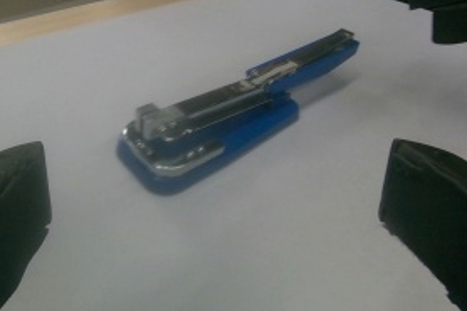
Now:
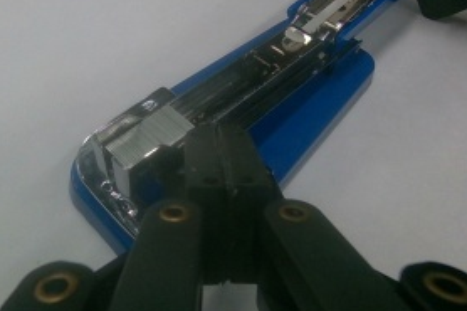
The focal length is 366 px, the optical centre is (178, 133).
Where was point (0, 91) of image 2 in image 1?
[80, 103]
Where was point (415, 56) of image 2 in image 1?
[330, 110]
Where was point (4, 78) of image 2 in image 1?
[82, 97]
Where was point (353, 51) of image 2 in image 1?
[284, 98]
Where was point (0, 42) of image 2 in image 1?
[81, 79]
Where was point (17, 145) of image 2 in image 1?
[88, 129]
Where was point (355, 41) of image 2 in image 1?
[285, 92]
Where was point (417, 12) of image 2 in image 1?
[338, 87]
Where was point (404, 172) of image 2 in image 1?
[304, 163]
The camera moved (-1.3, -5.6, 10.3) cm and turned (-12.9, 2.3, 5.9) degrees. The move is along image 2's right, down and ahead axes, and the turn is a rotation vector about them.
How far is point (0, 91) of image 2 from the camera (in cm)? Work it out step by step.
In image 1: (80, 103)
Lens distortion: small
Without the rotation = (80, 103) rotated by (12.9, -2.3, -5.9) degrees = (52, 28)
Shift in y = 28 − 91 = -63 px
Pixels from centre = 28 − 133 = -105 px
Depth = (focal length × move down − pixels from centre × move ahead) / shift = (366 × (-5.6) − (-105) × 10.3) / (-63) = (-2049.6 − (-1081.5)) / (-63) = -968.1 / (-63) = 15.4 cm
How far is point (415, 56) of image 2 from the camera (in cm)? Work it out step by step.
In image 1: (330, 110)
Lens distortion: small
Without the rotation = (330, 110) rotated by (12.9, -2.3, -5.9) degrees = (312, 10)
Shift in x = 312 − 415 = -103 px
Pixels from centre = 312 − 178 = 134 px
Depth = (focal length × move right − pixels from centre × move ahead) / shift = (366 × (-1.3) − 134 × 10.3) / (-103) = (-475.8 − 1380.2) / (-103) = -1856 / (-103) = 18.0 cm
